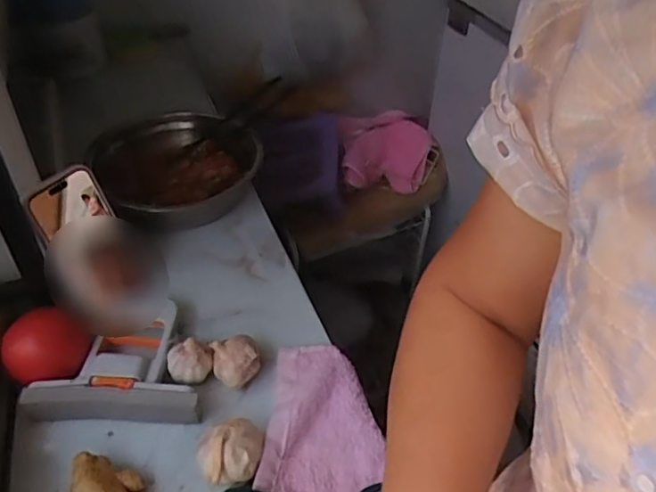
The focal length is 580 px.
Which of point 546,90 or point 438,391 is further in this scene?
point 438,391

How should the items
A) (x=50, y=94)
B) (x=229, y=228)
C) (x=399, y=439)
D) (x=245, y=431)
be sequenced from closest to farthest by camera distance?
(x=399, y=439), (x=245, y=431), (x=229, y=228), (x=50, y=94)

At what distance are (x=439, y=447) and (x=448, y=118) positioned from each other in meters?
1.09

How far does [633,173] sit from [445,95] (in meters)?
1.14

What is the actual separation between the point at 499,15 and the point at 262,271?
86.0 cm

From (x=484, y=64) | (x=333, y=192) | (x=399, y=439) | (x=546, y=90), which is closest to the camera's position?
(x=546, y=90)

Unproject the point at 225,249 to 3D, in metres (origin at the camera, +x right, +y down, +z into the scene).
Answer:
(-0.118, 0.004, 0.666)

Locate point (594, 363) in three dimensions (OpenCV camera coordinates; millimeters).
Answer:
(78, 34, 169)

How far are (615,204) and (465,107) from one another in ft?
3.88

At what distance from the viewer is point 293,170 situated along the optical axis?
115.3 centimetres

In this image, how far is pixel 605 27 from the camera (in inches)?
6.99

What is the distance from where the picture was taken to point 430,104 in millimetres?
1321

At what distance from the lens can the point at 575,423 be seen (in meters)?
0.18

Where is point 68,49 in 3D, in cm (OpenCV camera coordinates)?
(-35.0, -26.5, 78.5)

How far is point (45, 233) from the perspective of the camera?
517mm

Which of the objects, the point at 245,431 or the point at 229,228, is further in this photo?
the point at 229,228

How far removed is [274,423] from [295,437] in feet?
0.07

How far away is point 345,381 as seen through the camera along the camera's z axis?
1.760 feet

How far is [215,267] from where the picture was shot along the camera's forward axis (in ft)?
2.10

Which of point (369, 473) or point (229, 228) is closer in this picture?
point (369, 473)

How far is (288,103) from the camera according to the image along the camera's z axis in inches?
40.13

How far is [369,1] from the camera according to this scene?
3.455 ft

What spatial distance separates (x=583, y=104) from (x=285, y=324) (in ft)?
1.46
